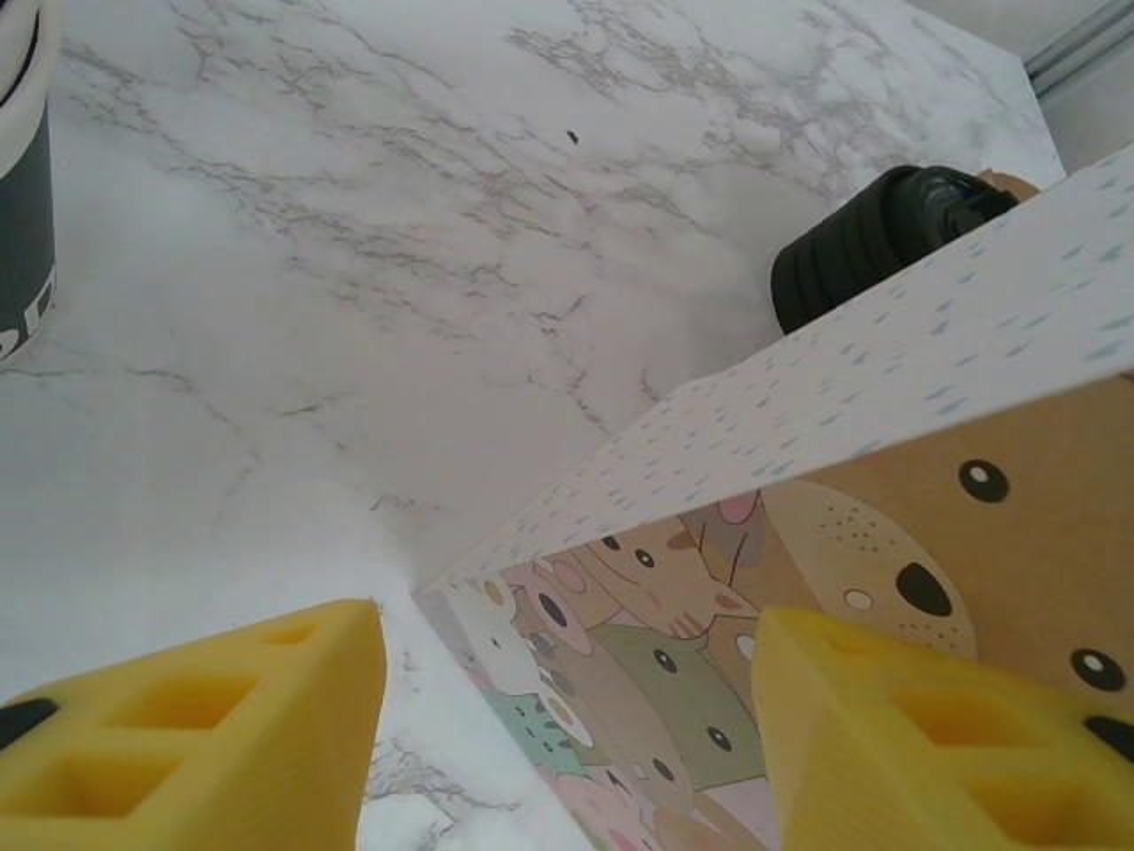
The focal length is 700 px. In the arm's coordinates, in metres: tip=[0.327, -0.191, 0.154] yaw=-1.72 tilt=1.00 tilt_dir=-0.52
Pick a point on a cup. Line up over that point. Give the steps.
Cup: pixel (25, 140)
Spot straight below the gripper: (342, 670)
Gap right in the picture: about -0.090 m
Gap up in the picture: about 0.087 m
Picture right, in the arm's axes = (cos(yaw), sin(yaw)) = (cos(-1.72), sin(-1.72)) = (-0.149, -0.989)
Picture up, in the arm's axes = (-sin(yaw), cos(yaw)) = (0.989, -0.149)
Move = gap right * picture right + gap up * picture up = -0.090 * (-0.149, -0.989) + 0.087 * (0.989, -0.149) = (0.099, 0.076) m
New position = tip + move = (0.327, -0.191) + (0.099, 0.076) = (0.426, -0.115) m
Length of the move = sqrt(0.099^2 + 0.076^2) = 0.125 m
Lined up before moving (within 0.02 m)? 0.125 >= 0.02, so no
